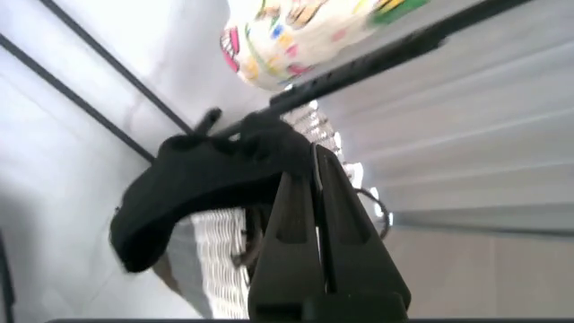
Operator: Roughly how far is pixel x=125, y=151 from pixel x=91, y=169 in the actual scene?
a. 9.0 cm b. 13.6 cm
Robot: a.
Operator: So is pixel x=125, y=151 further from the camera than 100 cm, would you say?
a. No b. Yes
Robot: a.
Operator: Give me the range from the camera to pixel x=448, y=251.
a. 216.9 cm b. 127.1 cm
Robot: b.
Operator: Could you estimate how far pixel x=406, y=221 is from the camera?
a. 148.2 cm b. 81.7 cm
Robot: a.
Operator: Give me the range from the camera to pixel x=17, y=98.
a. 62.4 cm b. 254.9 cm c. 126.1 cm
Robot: a.
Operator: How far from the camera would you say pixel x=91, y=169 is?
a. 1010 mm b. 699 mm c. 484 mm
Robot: b.
